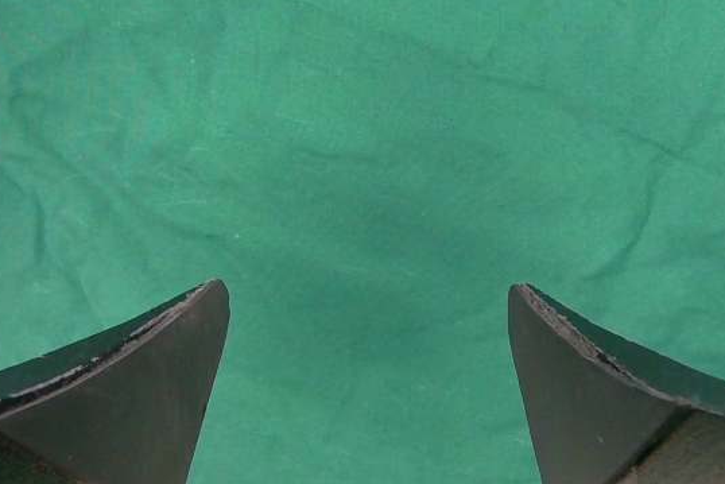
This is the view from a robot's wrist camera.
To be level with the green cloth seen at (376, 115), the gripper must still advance 5 inches.
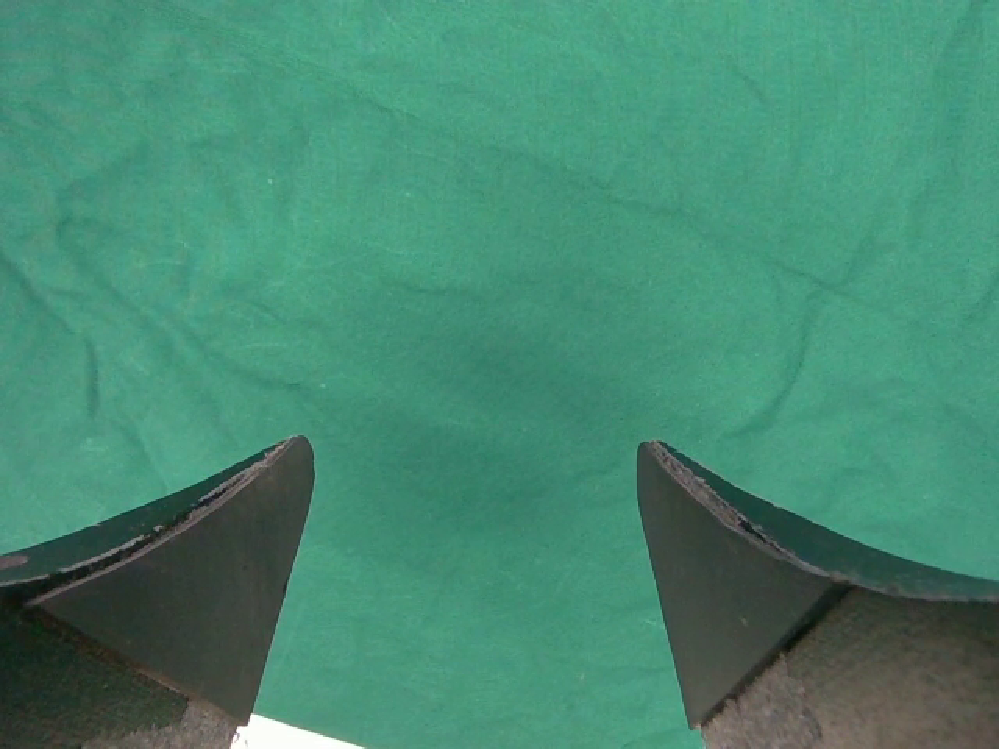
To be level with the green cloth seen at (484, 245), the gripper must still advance 5 inches.
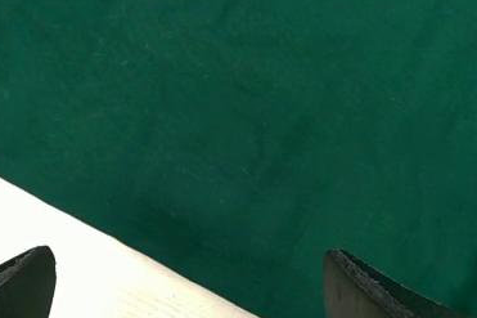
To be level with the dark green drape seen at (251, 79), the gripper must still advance 6 inches.
